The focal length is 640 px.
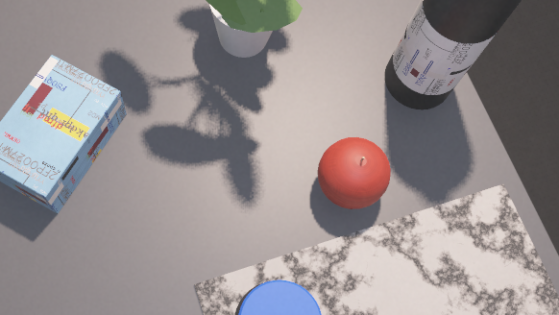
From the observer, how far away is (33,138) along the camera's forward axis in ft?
2.278

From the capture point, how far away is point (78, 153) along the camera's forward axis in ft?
2.291

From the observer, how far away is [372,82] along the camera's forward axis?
83.8 centimetres

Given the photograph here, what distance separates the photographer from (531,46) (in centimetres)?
176.2

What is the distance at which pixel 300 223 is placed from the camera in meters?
0.756

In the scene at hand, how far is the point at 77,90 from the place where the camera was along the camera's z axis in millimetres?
722

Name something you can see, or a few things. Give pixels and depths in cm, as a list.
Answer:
- box (53, 133): 69.9 cm

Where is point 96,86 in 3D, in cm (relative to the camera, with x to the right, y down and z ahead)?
(-20.9, -8.1, 72.6)

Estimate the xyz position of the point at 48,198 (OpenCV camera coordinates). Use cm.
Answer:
(-25.0, 4.4, 68.0)

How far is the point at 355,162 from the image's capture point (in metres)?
0.709

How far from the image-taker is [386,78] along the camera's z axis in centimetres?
83.4
